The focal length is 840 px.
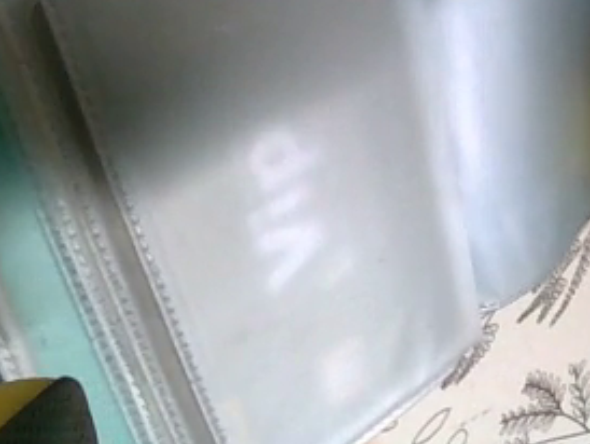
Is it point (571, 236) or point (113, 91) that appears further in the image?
point (571, 236)

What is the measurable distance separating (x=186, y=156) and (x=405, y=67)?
0.039m

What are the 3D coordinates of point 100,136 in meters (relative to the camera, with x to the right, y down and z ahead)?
(-0.024, -0.011, 0.105)

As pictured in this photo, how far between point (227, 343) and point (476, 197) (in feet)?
0.185

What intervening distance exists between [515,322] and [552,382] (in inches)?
1.09

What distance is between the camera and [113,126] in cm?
10.5

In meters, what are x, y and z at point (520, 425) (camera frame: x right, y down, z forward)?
(0.055, 0.049, 0.206)

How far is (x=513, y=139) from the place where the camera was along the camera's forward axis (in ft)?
0.505

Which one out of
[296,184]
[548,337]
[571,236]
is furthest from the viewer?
[548,337]

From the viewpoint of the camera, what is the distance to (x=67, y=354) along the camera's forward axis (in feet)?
0.375

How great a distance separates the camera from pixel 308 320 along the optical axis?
13.5 centimetres

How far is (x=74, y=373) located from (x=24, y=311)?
0.038ft

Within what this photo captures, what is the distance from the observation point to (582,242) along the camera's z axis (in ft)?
0.657

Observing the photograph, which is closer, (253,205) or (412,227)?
(253,205)

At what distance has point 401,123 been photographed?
0.439 feet

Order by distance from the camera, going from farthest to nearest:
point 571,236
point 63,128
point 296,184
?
1. point 571,236
2. point 296,184
3. point 63,128

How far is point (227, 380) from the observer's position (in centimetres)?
12.9

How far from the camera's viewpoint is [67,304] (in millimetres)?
112

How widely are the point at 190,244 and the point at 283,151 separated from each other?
0.060 feet

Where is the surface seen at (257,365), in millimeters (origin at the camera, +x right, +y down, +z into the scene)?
(-5, 21, 131)

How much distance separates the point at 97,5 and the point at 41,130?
0.63 inches

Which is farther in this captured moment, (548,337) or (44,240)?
(548,337)

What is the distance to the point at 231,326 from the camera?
0.126 meters
